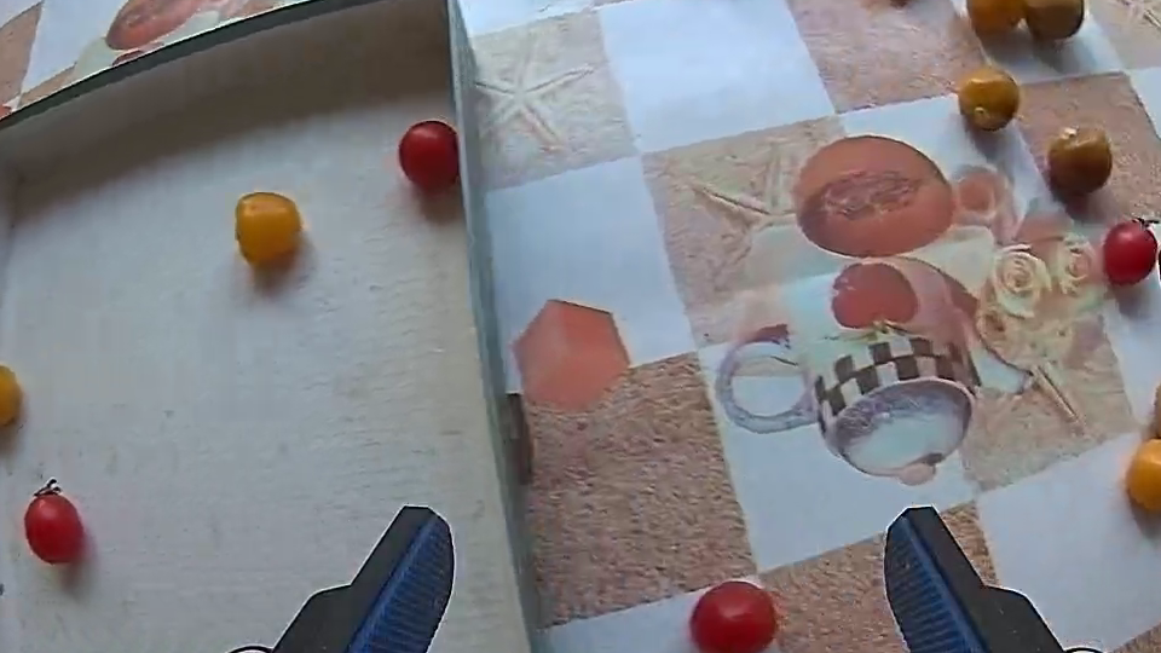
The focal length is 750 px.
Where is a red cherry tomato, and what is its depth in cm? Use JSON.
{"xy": [731, 623], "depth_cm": 16.7}
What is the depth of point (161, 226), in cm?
21.0
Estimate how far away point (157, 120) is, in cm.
21.8
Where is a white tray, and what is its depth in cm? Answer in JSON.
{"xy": [234, 432], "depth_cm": 19.0}
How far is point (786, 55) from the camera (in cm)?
23.6
